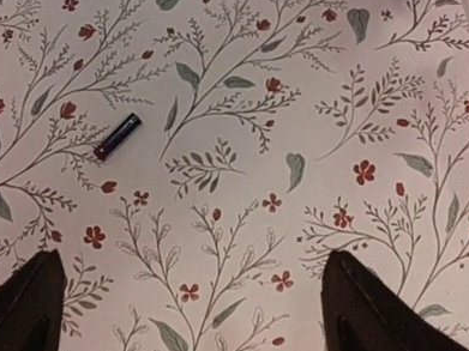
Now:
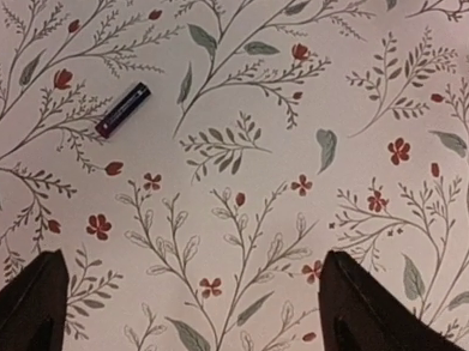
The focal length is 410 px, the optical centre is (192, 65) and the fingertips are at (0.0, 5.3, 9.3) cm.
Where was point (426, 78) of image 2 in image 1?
[392, 105]
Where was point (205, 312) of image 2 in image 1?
[184, 314]
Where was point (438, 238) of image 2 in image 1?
[403, 253]
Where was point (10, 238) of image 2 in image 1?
[18, 247]
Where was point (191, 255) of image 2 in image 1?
[172, 263]
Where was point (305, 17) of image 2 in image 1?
[279, 53]
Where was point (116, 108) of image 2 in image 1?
[112, 135]
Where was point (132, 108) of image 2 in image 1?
[125, 135]
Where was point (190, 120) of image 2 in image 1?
[174, 145]
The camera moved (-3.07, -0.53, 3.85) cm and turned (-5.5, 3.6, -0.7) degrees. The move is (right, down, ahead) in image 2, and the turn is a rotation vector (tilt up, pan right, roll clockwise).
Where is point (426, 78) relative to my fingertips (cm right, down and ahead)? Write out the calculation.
Same point in image 1: (392, 105)
Lens distortion: too large to triangulate
Depth: about 25.1 cm
Right of the camera: about 16.1 cm
Down from the camera: about 0.9 cm
From the fingertips = (right, down, depth) - fingertips = (16.1, 0.9, 25.1) - (0.0, 5.3, 9.3) = (16.1, -4.4, 15.8) cm
Between the fingers? no
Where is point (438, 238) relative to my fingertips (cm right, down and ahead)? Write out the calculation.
Same point in image 1: (403, 253)
Lens distortion: too large to triangulate
Depth: about 21.3 cm
Right of the camera: about 15.7 cm
Down from the camera: about 11.1 cm
From the fingertips = (right, down, depth) - fingertips = (15.7, 11.1, 21.3) - (0.0, 5.3, 9.3) = (15.7, 5.8, 12.0) cm
Between the fingers? no
